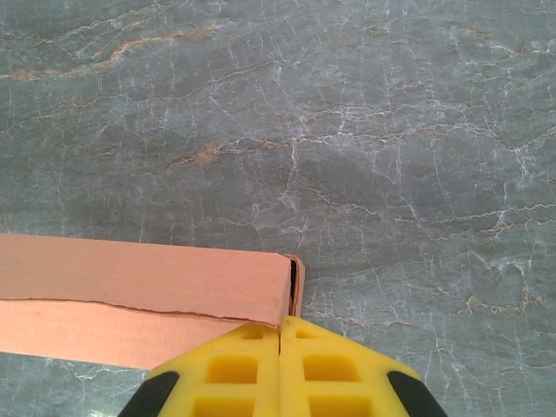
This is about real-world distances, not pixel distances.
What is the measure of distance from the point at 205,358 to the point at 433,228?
18.3cm

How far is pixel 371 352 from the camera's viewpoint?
72 mm

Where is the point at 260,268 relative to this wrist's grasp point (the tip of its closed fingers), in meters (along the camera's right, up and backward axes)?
(-0.007, 0.015, -0.014)

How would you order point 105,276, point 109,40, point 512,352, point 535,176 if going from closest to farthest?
point 105,276 < point 512,352 < point 535,176 < point 109,40

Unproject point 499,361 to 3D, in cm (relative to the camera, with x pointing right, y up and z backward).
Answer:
(12.6, -9.0, -19.4)

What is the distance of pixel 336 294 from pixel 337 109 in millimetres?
125

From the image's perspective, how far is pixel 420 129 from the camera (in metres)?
0.228

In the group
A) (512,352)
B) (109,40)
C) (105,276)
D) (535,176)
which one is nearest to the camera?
(105,276)

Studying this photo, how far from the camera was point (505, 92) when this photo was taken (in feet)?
0.750

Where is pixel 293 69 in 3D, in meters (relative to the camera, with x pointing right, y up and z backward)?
(0.008, 0.099, -0.246)

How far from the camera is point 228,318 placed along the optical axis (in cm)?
9.4

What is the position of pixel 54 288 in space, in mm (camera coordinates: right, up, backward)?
(-72, -26, -106)

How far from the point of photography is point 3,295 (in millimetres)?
106

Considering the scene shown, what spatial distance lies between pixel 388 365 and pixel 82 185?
0.242 m

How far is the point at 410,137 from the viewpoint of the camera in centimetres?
22.7

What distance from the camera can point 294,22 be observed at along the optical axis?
0.254 m

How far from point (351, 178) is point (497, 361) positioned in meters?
0.137

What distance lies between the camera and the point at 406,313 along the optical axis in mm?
204

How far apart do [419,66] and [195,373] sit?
24.5cm

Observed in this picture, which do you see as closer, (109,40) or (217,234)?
(217,234)

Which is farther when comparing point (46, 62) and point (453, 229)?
point (46, 62)

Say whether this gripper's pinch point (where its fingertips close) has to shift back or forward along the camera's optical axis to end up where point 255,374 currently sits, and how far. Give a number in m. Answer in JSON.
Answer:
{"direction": "back", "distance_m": 0.021}

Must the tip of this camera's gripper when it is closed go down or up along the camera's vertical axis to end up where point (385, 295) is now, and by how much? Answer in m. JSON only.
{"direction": "down", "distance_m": 0.020}

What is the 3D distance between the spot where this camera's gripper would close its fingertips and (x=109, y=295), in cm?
5.4

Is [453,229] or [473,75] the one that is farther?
[473,75]

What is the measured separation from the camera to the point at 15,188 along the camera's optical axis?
0.798ft

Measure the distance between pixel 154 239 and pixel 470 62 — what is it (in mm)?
250
